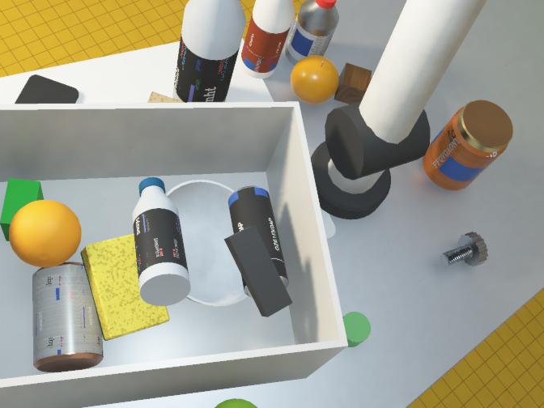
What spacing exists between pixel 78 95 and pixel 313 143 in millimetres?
343

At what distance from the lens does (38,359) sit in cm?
71.7

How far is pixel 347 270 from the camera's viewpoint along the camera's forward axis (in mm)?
910

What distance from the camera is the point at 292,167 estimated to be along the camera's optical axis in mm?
817

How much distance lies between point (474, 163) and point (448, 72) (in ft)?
0.814

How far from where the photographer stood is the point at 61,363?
729 millimetres

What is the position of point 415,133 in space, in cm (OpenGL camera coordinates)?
(17.9, 8.7, -81.9)

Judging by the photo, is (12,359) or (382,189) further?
(382,189)

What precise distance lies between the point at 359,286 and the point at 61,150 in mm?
426

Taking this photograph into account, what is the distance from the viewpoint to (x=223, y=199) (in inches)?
34.02

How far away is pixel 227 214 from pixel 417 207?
0.293 metres

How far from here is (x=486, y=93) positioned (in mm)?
1107

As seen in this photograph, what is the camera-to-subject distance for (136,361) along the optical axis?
79.5 centimetres

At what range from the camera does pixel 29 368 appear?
76.7cm

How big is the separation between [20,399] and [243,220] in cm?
30.6

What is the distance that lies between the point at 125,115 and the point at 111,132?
0.040m

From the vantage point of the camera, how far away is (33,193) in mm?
800

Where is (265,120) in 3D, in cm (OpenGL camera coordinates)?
(-0.8, 10.3, -81.7)

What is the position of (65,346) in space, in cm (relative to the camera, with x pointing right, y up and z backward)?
(-22.1, -15.3, -71.4)
